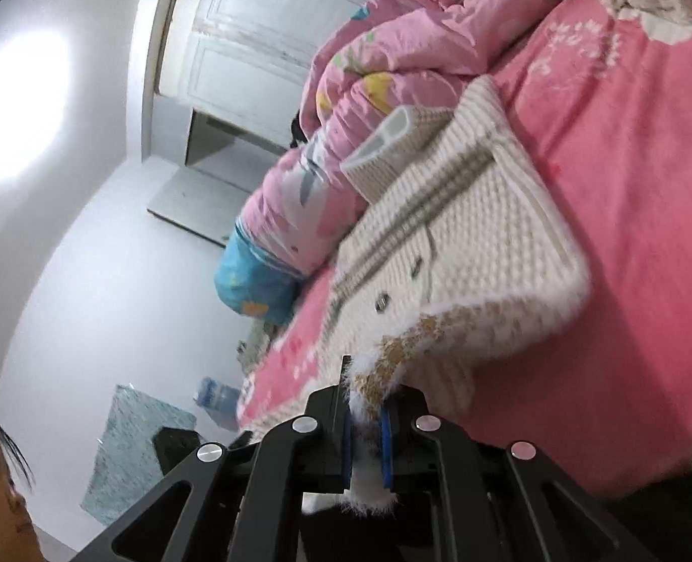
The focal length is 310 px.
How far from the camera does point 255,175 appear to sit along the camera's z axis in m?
3.328

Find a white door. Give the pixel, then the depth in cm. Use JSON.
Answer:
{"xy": [266, 43], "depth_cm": 186.9}

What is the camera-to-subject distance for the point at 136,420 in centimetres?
185.6

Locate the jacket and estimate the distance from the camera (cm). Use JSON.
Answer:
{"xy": [467, 239], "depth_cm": 29.4}

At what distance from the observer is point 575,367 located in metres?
0.142

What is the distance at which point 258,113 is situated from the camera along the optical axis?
2452 millimetres

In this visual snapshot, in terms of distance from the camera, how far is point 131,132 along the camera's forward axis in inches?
97.37

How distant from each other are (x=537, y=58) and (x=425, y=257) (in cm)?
34.1

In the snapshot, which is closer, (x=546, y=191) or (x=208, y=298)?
(x=546, y=191)

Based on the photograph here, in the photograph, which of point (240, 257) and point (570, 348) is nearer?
point (570, 348)

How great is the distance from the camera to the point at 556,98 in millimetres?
238

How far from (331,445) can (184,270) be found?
297.8cm

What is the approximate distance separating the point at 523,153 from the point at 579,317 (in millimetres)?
164

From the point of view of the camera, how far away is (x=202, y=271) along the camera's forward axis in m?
2.713

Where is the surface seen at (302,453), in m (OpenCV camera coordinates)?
(-0.011, 0.043, 0.069)

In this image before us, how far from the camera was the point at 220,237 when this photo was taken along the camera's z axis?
289.8cm

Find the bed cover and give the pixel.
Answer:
(659, 209)

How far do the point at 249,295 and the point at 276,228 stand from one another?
350 mm

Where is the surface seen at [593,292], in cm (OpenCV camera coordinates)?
(15.3, 0.6, 14.8)

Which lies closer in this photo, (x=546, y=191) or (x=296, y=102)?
(x=546, y=191)
